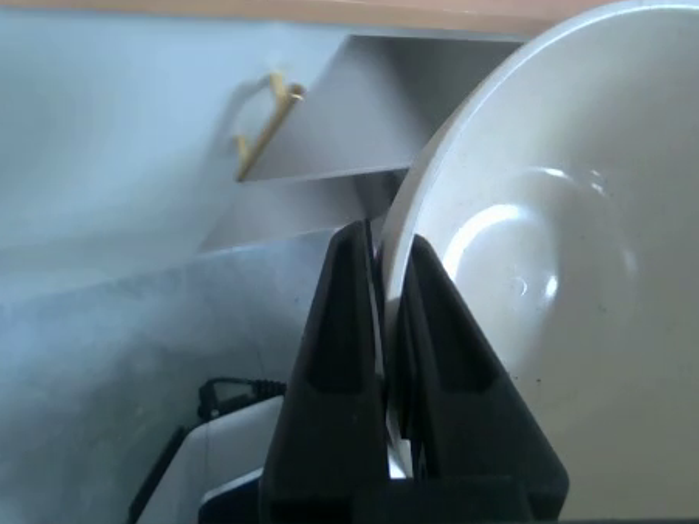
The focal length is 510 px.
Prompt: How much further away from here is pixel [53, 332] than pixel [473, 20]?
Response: about 20.8 inches

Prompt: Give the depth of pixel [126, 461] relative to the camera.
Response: about 33.7 inches

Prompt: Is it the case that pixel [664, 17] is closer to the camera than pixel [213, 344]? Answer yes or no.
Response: yes

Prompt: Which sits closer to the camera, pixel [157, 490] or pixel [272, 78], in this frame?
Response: pixel [272, 78]

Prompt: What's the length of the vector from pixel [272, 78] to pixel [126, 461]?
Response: about 30.6 inches

